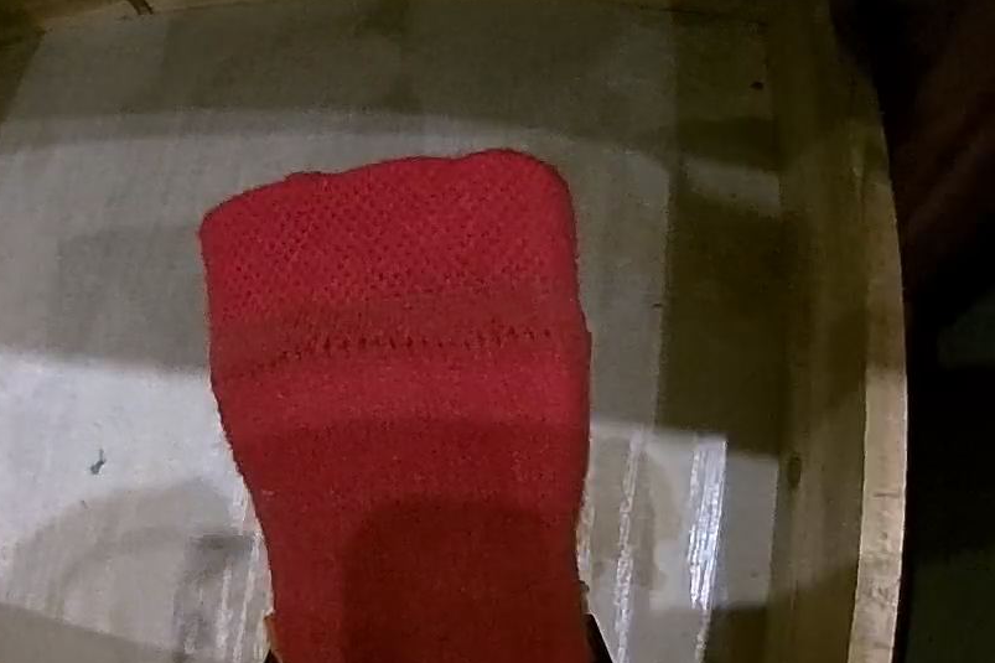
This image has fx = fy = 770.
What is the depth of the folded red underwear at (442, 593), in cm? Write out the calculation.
Actual size ≈ 3.9 cm
Opposite edges: (270, 614), (579, 578)
Size in the image = √((579 - 270)² + (614 - 578)²) = 311 px
Depth = focal length × actual size / size in the image = 770 × 3.9 / 311 = 9.7 cm
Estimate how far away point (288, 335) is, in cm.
9.6
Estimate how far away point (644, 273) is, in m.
0.223
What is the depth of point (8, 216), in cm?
26.2
